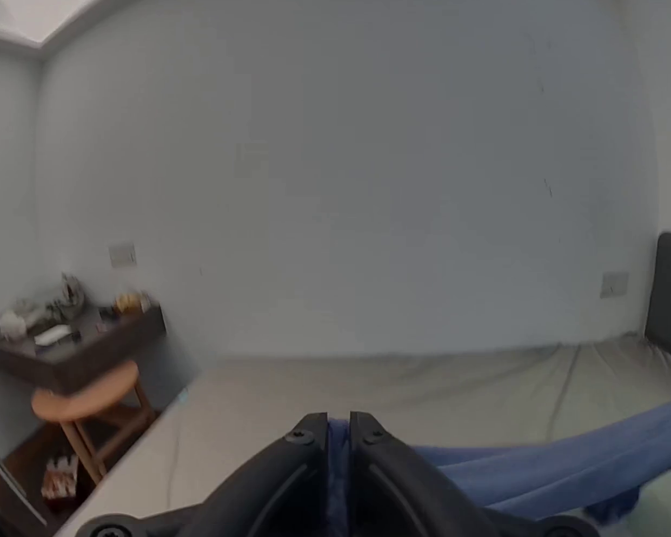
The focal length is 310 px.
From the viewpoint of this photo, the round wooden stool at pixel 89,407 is 0.676m away.
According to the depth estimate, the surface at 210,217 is 1.125m from the camera.
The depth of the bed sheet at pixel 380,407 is 0.849m.
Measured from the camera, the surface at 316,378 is 1.035m away.
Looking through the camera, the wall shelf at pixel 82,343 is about 0.825m away.
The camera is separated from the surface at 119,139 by 1.107m.
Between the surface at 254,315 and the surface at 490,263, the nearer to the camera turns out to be the surface at 490,263.
